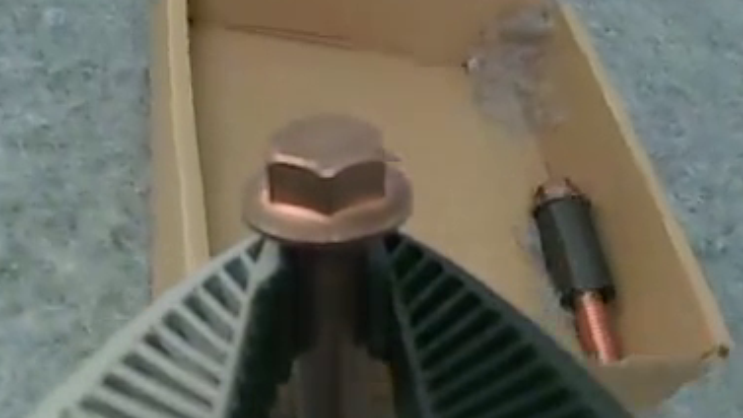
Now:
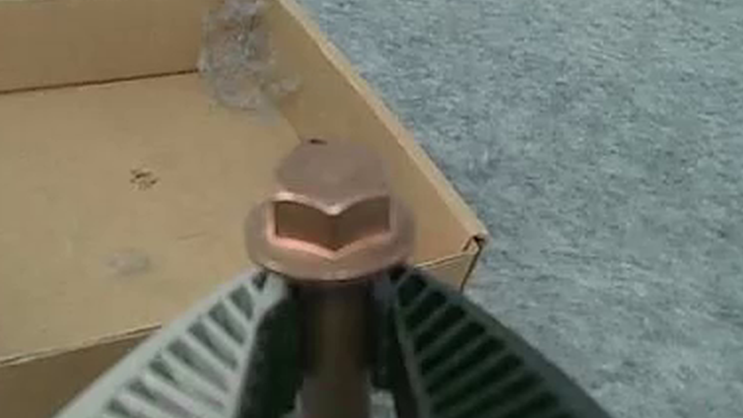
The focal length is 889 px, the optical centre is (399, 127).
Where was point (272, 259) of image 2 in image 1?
moved
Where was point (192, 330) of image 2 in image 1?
on the gripper
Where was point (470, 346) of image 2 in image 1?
on the gripper
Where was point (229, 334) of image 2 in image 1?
on the gripper
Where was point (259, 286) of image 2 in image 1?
on the gripper
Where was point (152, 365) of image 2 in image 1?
on the gripper
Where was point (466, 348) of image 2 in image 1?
on the gripper
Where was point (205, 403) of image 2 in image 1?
on the gripper
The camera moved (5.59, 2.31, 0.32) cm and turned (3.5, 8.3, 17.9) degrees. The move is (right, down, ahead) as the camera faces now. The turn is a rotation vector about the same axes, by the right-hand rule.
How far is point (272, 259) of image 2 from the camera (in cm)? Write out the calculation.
Same point in image 1: it moved, so can't triangulate
Depth ≈ 12.1 cm
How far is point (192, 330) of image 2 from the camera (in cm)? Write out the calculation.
Same point in image 1: it moves with the camera, so can't triangulate
Depth ≈ 11.3 cm
